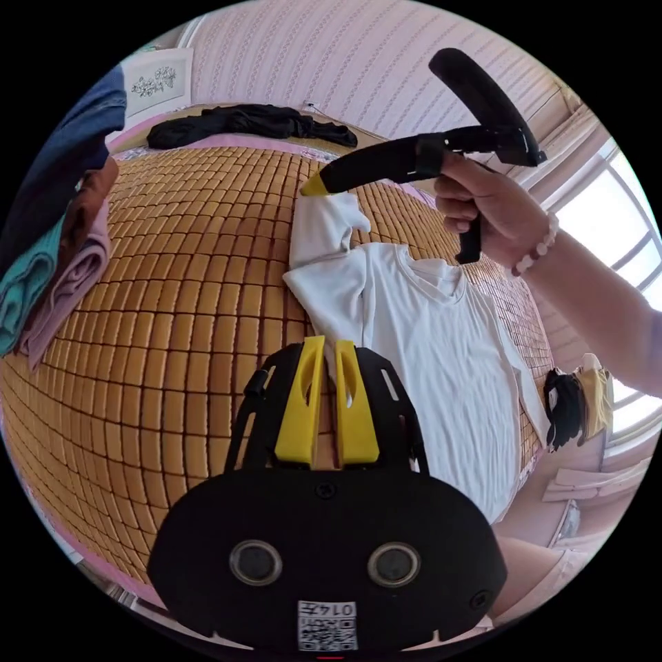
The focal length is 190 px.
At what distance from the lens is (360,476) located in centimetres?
5.0

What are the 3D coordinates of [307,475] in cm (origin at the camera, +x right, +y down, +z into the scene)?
(-0.8, 4.1, 5.0)

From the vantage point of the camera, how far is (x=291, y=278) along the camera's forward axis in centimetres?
23.3

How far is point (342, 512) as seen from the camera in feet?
0.132

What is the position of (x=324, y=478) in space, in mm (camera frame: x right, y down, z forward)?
(-3, 41, 49)

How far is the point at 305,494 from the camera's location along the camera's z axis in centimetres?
4.4

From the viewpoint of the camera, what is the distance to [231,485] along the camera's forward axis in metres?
0.044

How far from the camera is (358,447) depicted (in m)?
0.064

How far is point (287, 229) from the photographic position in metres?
0.279

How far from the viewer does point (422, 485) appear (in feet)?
0.150

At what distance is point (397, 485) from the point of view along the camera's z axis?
0.047 m
